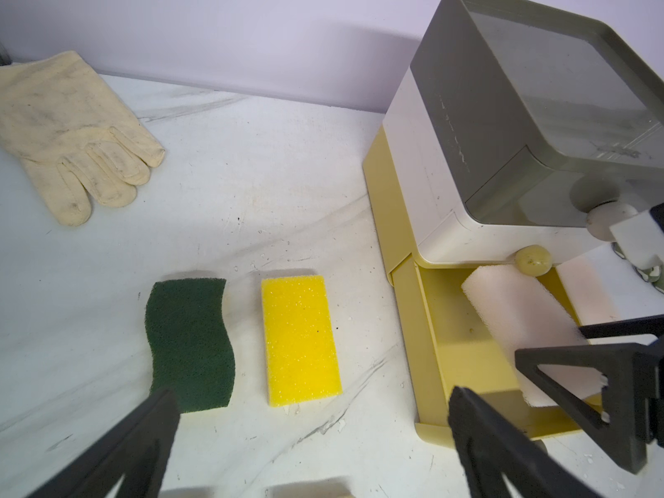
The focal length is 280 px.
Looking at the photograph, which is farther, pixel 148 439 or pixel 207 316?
pixel 207 316

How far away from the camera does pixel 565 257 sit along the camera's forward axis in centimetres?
32.8

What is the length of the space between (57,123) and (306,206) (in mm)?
314

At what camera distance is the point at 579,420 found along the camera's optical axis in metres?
0.20

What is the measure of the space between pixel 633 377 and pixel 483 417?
15.2 cm

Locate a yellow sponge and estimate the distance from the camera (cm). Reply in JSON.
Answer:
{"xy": [299, 340], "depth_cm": 27.8}

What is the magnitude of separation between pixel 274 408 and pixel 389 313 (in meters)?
0.16

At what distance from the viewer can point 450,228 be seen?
25.5 centimetres

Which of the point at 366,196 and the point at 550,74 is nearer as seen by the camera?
the point at 550,74

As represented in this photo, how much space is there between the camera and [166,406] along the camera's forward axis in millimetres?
86

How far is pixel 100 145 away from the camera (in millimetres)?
318

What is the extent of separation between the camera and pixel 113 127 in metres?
0.33

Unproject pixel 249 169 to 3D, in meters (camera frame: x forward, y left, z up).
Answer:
(0.375, 0.114, 0.102)

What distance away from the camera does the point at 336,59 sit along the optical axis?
44.6 centimetres

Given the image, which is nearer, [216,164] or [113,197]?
[113,197]

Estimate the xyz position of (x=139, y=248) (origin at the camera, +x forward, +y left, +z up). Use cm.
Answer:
(29.1, 20.9, 0.0)

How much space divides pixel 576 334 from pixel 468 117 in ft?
0.65

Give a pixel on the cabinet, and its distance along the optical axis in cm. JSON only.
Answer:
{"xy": [442, 172], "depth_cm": 26.1}

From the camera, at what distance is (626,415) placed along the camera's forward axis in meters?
0.17
